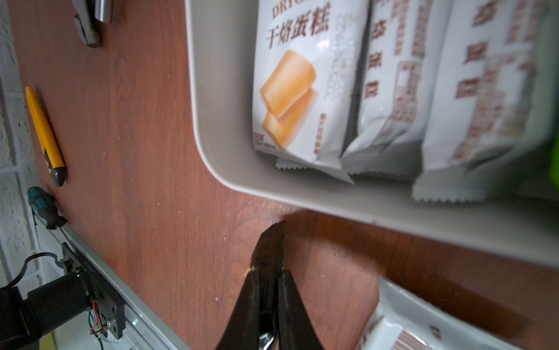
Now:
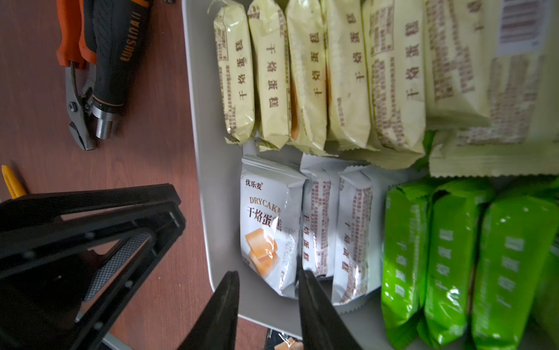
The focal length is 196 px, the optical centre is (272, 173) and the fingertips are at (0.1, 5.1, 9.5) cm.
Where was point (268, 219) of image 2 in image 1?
[304, 21]
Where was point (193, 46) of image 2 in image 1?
out of view
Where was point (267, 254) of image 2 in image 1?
[296, 98]
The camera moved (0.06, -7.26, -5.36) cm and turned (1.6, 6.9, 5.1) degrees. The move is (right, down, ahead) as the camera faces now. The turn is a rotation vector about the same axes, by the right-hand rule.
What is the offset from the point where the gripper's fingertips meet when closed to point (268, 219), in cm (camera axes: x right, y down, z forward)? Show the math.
Same point in image 1: (304, 21)
Lens distortion: small
Without the rotation = (304, 21) rotated by (-1.6, -6.9, -5.1) degrees = (267, 30)
Parallax in y = 30 − 219 = -189 px
Pixels from centre = 30 − 173 = -143 px
Depth = (focal length × move down − pixels from centre × move ahead) / parallax = (196 × (-7.26) − (-143) × (-5.36)) / (-189) = (-1422.96 − 766.48) / (-189) = -2189.44 / (-189) = 11.6 cm
Right of the camera ≈ -0.2 cm
Down from the camera ≈ 2.5 cm
Offset = (right, down, depth) − fingertips = (-0.2, 2.5, 11.6) − (0.1, 5.1, 9.5) = (-0.3, -2.6, 2.1) cm
Between the fingers? no
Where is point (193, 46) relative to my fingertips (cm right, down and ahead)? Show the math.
Same point in image 1: out of view, so can't triangulate
Depth ≈ 10.8 cm
Right of the camera ≈ -4.3 cm
Down from the camera ≈ -6.5 cm
Offset = (right, down, depth) − fingertips = (-4.3, -6.5, 10.8) − (0.1, 5.1, 9.5) = (-4.4, -11.6, 1.3) cm
Between the fingers? no
